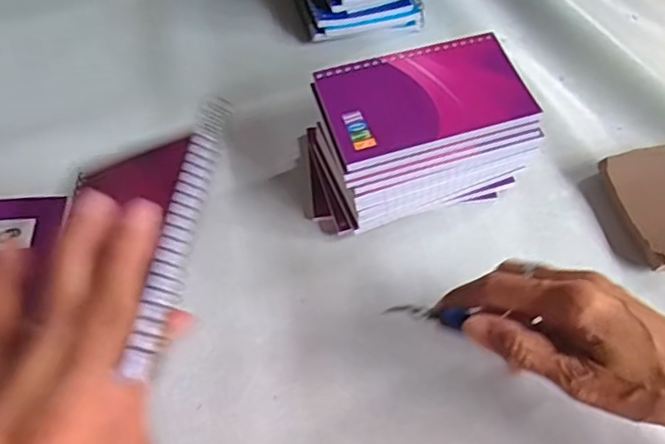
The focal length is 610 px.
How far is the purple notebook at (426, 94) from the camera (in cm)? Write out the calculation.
Opposite edges: (326, 124), (515, 69)
Real size ~ 12.6 cm
Apparent size = sqrt((515 - 326)**2 + (124 - 69)**2) = 197 px
Depth = focal length * real size / apparent size = 610 * 12.6 / 197 = 39.0 cm
